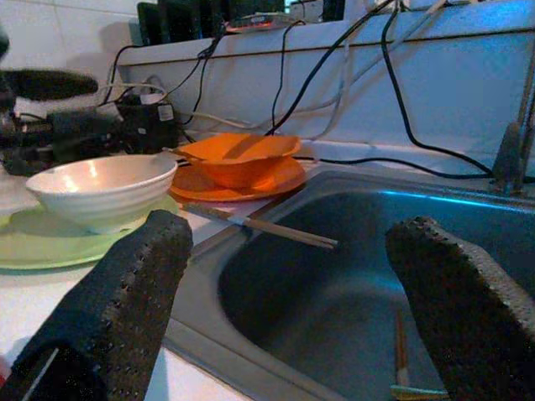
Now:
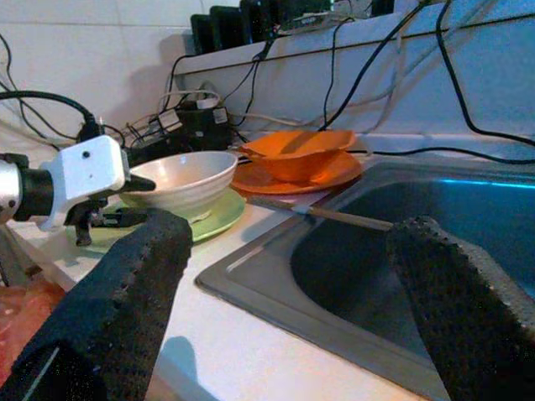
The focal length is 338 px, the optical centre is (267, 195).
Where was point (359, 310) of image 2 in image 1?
[297, 324]
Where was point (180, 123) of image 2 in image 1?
[121, 118]
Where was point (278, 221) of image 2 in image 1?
[212, 231]
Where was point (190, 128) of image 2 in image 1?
[131, 124]
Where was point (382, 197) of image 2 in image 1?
[324, 207]
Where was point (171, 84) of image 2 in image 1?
[114, 75]
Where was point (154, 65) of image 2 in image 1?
[95, 52]
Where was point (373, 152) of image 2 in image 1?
[319, 159]
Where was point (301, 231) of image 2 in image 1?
[235, 245]
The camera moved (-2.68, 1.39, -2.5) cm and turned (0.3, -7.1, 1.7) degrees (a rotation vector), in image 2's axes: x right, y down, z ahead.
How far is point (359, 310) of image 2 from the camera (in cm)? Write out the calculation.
Match in image 1: (297, 324)
Lens distortion: small
With the camera's turn undone = (297, 324) rotated by (-0.3, 7.1, -1.7) degrees = (344, 327)
Shift in y = 327 - 310 = 17 px
Pixels from centre = 327 - 195 = 132 px
Depth = (focal length * move down - pixels from centre * move ahead) / shift = (338 * 1.39 - 132 * (-2.5)) / 17 = (469.82 - (-330)) / 17 = 799.82 / 17 = 47.0 cm
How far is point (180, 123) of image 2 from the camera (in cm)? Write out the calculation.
Match in image 1: (121, 118)
Lens distortion: small
With the camera's turn undone = (121, 118) rotated by (-0.3, 7.1, -1.7) degrees = (166, 127)
Shift in x = 166 - 180 = -14 px
Pixels from centre = 166 - 267 = -101 px
Depth = (focal length * move right - pixels from centre * move ahead) / shift = (338 * (-2.68) - (-101) * (-2.5)) / (-14) = (-905.84 - 252.5) / (-14) = -1158.34 / (-14) = 82.7 cm
